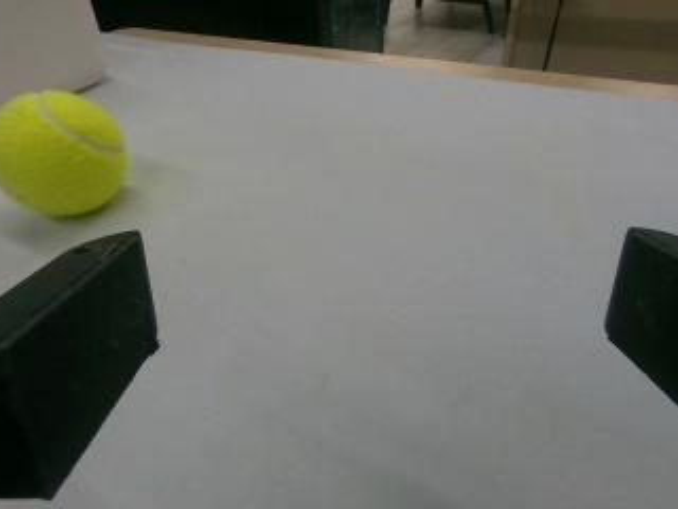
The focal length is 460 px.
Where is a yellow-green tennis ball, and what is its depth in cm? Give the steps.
Location: (56, 149)
Opposite edges: (56, 92), (56, 215)
Size in pixels = 215 - 92 = 123 px
True size ≈ 6.3 cm
Depth = focal length * true size / size in pixels = 460 * 6.3 / 123 = 23.6 cm
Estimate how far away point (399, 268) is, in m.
0.21
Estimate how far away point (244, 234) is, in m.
0.24
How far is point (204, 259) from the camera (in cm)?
22.5
